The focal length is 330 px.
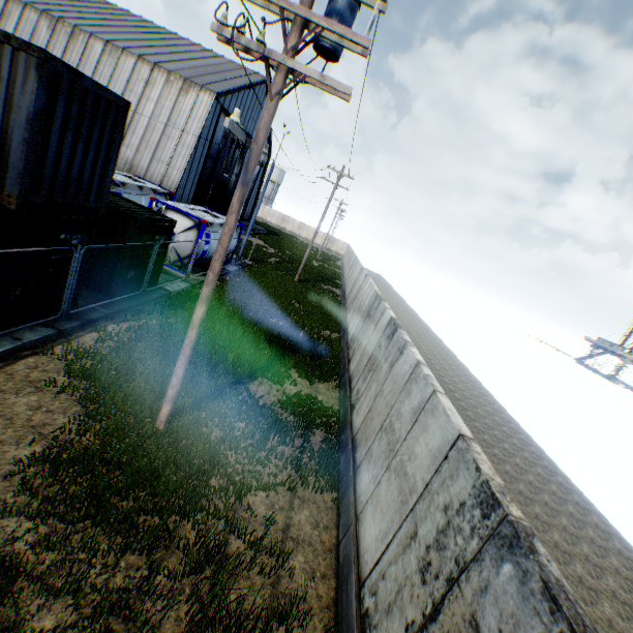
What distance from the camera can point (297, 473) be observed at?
779 centimetres

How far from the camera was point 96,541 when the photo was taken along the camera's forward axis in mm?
4628

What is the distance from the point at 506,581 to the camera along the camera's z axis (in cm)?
272

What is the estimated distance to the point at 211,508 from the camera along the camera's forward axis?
6.09 metres

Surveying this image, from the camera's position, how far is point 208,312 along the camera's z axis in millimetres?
13836

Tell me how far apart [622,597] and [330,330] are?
1465cm

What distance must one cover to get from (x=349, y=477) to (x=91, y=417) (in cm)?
548

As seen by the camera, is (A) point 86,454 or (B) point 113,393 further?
(B) point 113,393

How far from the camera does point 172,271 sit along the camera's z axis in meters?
17.0

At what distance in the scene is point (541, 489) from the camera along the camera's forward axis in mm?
12320

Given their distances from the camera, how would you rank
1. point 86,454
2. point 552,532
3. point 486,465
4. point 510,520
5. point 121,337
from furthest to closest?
point 552,532 → point 121,337 → point 86,454 → point 486,465 → point 510,520

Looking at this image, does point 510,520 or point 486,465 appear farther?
point 486,465

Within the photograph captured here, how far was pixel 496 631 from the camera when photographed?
261 centimetres

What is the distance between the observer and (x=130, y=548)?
4.87 m

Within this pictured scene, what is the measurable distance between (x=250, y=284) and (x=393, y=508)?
16965 millimetres

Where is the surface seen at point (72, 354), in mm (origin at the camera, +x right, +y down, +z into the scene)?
(-6158, 955, 8377)

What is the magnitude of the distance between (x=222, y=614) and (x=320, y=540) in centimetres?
245

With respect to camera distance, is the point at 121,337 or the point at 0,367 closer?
the point at 0,367

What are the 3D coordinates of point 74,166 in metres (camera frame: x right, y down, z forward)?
(-5.59, -3.48, 7.71)

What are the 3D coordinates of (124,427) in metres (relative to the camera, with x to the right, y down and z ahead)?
(-3.83, 2.22, 6.59)

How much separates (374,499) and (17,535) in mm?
5276

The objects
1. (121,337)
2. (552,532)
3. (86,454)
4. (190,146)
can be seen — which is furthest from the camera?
(190,146)

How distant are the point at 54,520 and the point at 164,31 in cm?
4929
